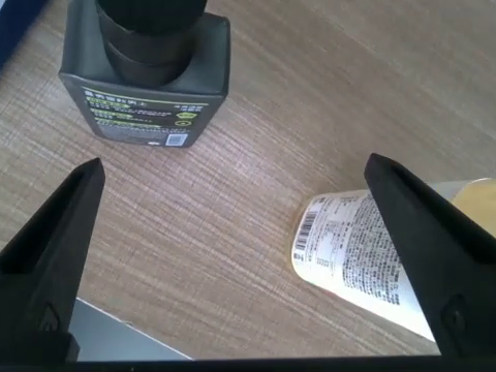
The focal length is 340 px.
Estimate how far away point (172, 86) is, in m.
0.127
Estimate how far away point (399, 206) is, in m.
0.103
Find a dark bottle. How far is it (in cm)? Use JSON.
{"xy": [144, 72], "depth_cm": 11.5}
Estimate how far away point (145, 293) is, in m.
0.222
